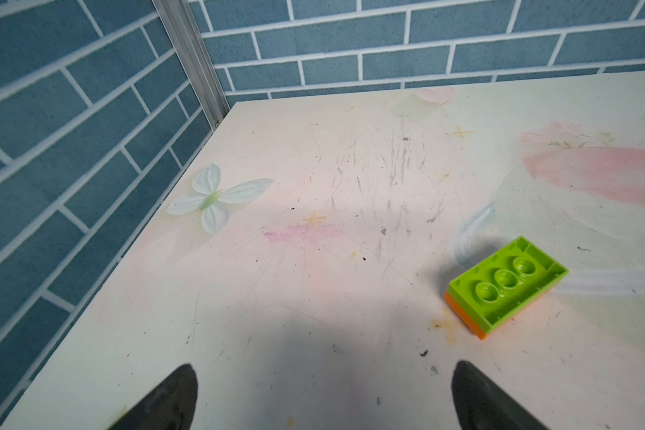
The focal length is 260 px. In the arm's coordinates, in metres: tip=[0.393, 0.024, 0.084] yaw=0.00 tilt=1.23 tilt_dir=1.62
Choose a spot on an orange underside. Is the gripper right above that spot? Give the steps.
Orange underside: pixel (457, 308)
Spot straight below the gripper: (336, 417)
Error right in the image ≈ 0.082 m
Error up in the image ≈ 0.050 m
Image right, in the arm's axes = (cos(yaw), sin(yaw)) = (cos(0.00), sin(0.00)) = (1.000, 0.000)
Image up, in the arm's axes = (-sin(yaw), cos(yaw)) = (0.000, 1.000)
Move = error right · image right + error up · image up = 0.082 · (1.000, 0.000) + 0.050 · (0.000, 1.000) = (0.082, 0.050) m
Target = tip + move = (0.393, 0.024) + (0.082, 0.050) = (0.475, 0.074) m
Distance to move = √(0.082² + 0.050²) = 0.096 m
Lined up (within 0.02 m)? 0.096 ≥ 0.02, so no
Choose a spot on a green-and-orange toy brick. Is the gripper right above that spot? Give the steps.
Green-and-orange toy brick: pixel (491, 292)
Spot straight below the gripper: (336, 417)
Error right in the image ≈ 0.102 m
Error up in the image ≈ 0.055 m
Image right, in the arm's axes = (cos(yaw), sin(yaw)) = (cos(0.00), sin(0.00)) = (1.000, 0.000)
Image up, in the arm's axes = (-sin(yaw), cos(yaw)) = (0.000, 1.000)
Move = error right · image right + error up · image up = 0.102 · (1.000, 0.000) + 0.055 · (0.000, 1.000) = (0.102, 0.055) m
Target = tip + move = (0.393, 0.024) + (0.102, 0.055) = (0.495, 0.079) m
Distance to move = √(0.102² + 0.055²) = 0.116 m
Lined up (within 0.02 m)? 0.116 ≥ 0.02, so no
